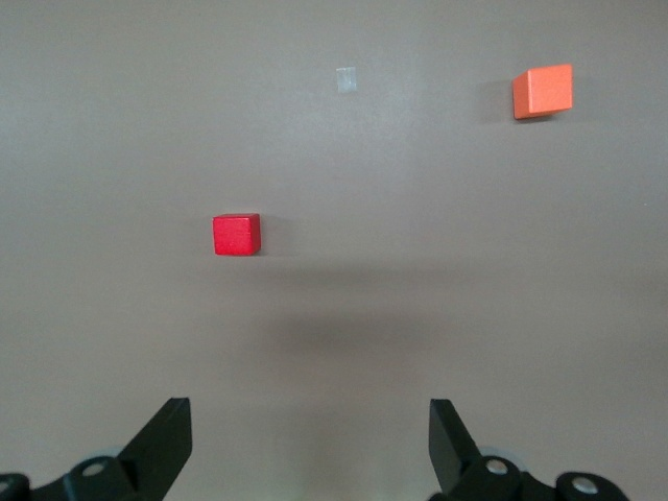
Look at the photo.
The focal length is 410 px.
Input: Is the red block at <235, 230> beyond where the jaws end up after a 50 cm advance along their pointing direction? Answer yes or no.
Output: No
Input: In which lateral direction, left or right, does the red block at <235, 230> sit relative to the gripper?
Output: Left
